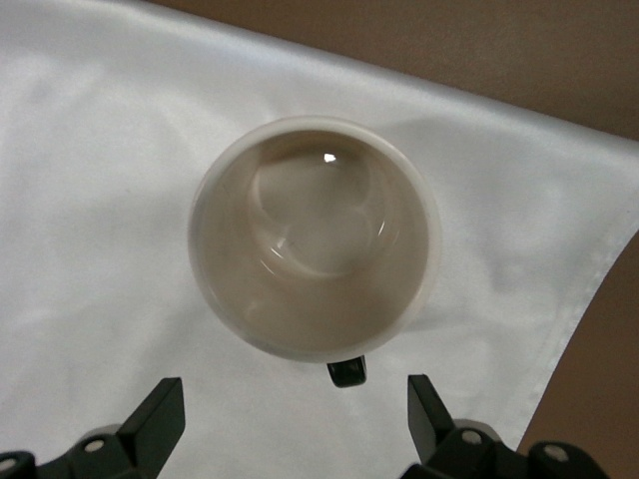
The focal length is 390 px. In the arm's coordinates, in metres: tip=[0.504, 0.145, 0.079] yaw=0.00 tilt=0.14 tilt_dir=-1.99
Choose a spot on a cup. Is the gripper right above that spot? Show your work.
Cup: at (316, 230)
Going straight down, the gripper lands at: (299, 367)
Gap right in the picture ~ 0.004 m
Gap up in the picture ~ 0.049 m
Picture right, in the arm's axes = (cos(yaw), sin(yaw)) = (cos(0.00), sin(0.00)) = (1.000, 0.000)
Picture up, in the arm's axes = (-sin(yaw), cos(yaw)) = (0.000, 1.000)
Move = gap right * picture right + gap up * picture up = 0.004 * (1.000, 0.000) + 0.049 * (0.000, 1.000) = (0.004, 0.049) m
New position = tip + move = (0.504, 0.145) + (0.004, 0.049) = (0.508, 0.194) m
Length of the move = sqrt(0.004**2 + 0.049**2) = 0.049 m
Lined up (within 0.02 m)? 0.049 >= 0.02, so no
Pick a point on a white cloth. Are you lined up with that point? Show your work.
White cloth: at (125, 95)
Going straight down, the gripper lands at: (299, 367)
Gap right in the picture ~ -0.102 m
Gap up in the picture ~ 0.127 m
Picture right, in the arm's axes = (cos(yaw), sin(yaw)) = (cos(0.00), sin(0.00)) = (1.000, 0.000)
Picture up, in the arm's axes = (-sin(yaw), cos(yaw)) = (0.000, 1.000)
Move = gap right * picture right + gap up * picture up = -0.102 * (1.000, 0.000) + 0.127 * (0.000, 1.000) = (-0.102, 0.127) m
New position = tip + move = (0.504, 0.145) + (-0.102, 0.127) = (0.402, 0.272) m
Length of the move = sqrt((-0.102)**2 + 0.127**2) = 0.163 m
Lined up (within 0.02 m)? 0.163 >= 0.02, so no
